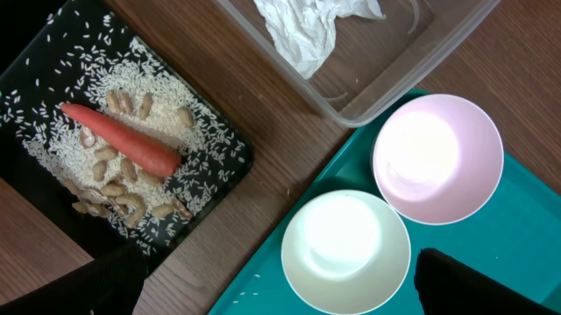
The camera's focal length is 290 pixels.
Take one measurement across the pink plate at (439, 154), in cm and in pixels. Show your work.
Physical span: about 11.7 cm
Edges: (392, 205), (484, 113)
Span in the image = sqrt((484 - 392)^2 + (205 - 113)^2) = 130 px
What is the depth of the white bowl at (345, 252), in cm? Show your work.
Physical span: about 12.3 cm
Edges: (281, 252), (410, 252)
Span in the image = 410 - 281 = 129 px
Depth = focal length * physical span / span in the image = 290 * 12.3 / 129 = 27.7 cm
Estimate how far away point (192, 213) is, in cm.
30.4
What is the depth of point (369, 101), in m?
0.26
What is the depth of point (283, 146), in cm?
30.3
